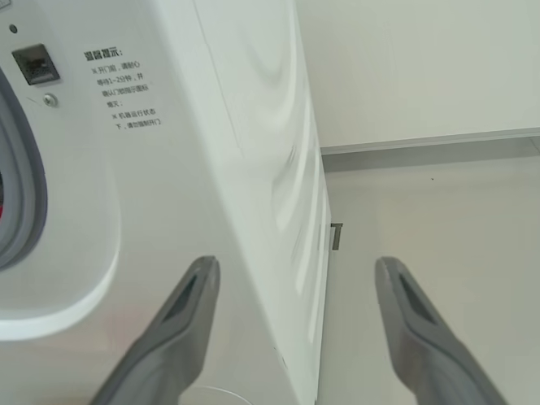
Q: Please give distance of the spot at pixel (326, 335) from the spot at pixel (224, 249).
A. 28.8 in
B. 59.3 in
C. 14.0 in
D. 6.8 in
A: C
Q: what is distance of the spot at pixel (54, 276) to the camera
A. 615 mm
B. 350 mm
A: B
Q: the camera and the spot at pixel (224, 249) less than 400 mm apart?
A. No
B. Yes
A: B
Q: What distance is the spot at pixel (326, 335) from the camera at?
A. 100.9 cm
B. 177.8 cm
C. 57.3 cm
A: C
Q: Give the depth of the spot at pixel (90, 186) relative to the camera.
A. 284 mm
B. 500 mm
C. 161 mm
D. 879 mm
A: A
